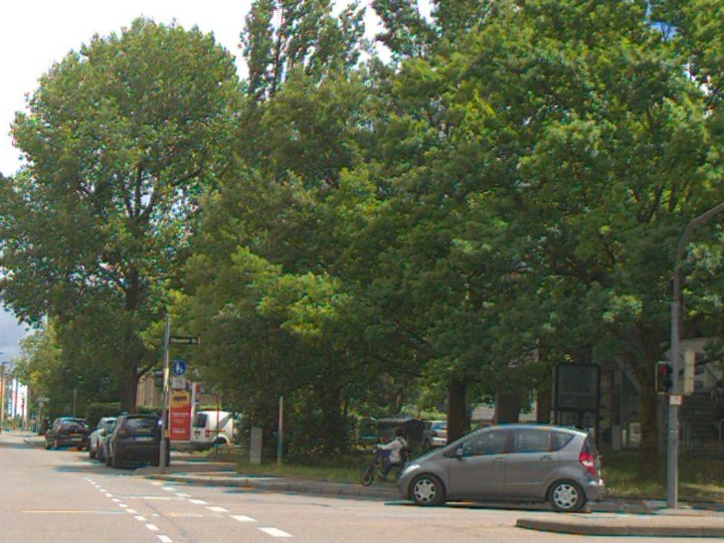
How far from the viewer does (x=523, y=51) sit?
36913mm

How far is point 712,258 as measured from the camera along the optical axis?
33.3m

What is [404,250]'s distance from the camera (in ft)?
142

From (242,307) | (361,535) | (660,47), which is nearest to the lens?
(361,535)

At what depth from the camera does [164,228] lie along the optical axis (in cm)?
7968

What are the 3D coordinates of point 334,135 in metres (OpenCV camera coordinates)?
(-0.86, -3.87, 48.75)

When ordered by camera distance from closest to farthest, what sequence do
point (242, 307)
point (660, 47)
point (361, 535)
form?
1. point (361, 535)
2. point (660, 47)
3. point (242, 307)

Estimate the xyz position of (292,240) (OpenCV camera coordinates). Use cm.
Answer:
(-212, -90, 4952)

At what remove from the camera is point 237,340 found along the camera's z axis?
4706 cm

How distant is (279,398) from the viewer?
4826 cm

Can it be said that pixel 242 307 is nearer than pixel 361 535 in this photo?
No

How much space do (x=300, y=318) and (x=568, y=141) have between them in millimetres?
10006

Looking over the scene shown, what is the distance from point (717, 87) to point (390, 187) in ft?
38.9

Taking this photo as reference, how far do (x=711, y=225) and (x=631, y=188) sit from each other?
2.04m

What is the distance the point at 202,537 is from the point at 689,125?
18.3m

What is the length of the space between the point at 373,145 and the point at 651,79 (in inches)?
535

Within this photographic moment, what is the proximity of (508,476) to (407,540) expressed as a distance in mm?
11797

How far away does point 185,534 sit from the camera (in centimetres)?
1936

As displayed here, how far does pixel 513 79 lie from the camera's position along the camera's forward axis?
37.0 metres

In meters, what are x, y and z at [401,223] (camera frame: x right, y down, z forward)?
(1.04, -1.23, 44.58)

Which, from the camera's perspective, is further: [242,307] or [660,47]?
[242,307]

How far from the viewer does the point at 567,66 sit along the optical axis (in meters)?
36.0
